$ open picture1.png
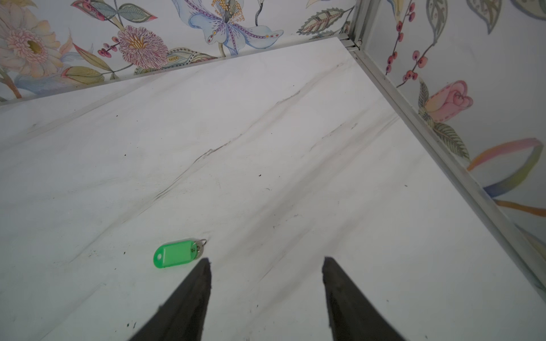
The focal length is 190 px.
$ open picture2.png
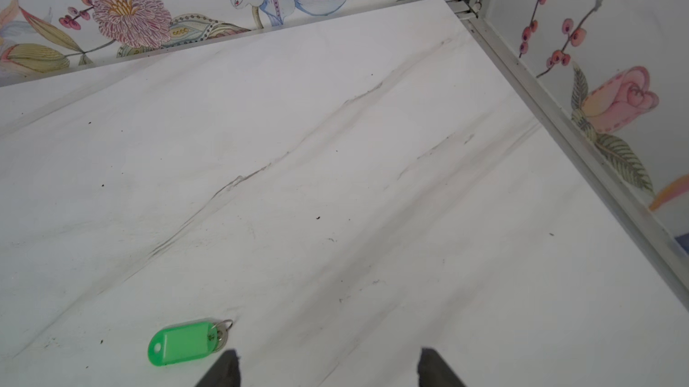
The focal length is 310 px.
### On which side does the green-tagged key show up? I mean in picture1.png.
left

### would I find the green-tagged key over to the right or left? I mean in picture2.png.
left

